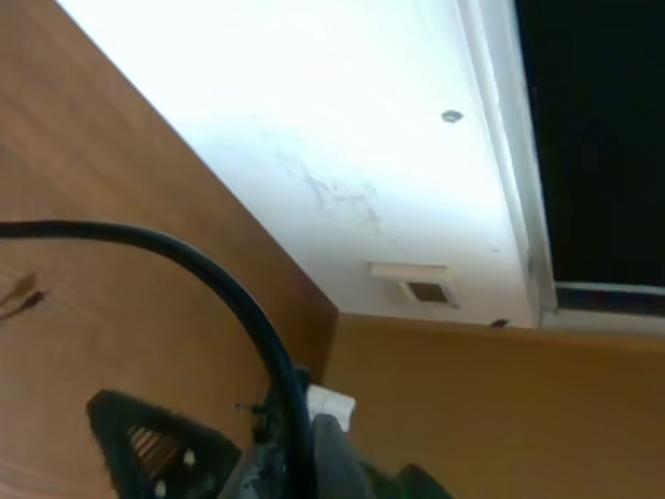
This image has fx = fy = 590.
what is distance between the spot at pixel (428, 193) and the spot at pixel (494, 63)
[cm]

20.8 cm

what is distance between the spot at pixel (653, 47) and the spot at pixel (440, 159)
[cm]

22.0 cm

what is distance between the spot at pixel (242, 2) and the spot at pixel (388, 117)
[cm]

17.9 cm

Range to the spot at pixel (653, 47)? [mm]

551 mm

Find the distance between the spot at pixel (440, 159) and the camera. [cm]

62.4 cm

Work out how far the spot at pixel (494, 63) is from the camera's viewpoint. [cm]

50.7 cm

